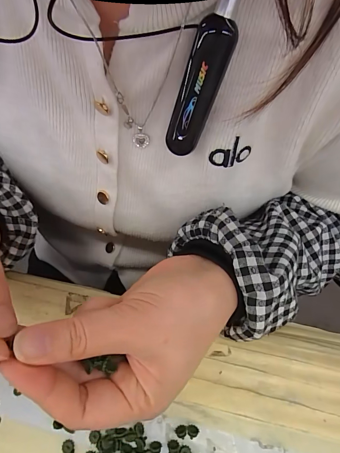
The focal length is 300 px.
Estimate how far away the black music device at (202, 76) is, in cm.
16.6
